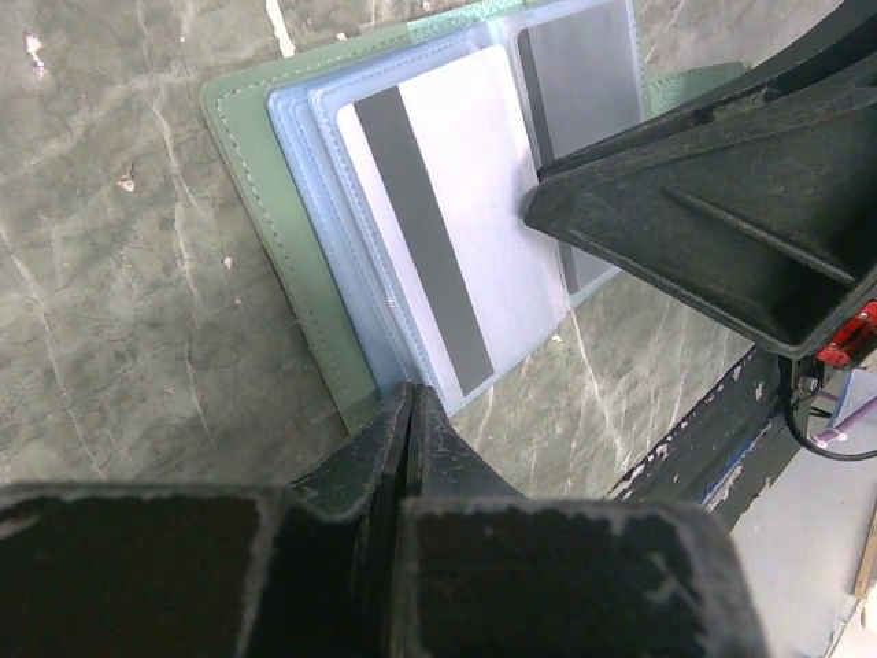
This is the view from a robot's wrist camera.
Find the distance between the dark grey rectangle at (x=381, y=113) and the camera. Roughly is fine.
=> 13 cm
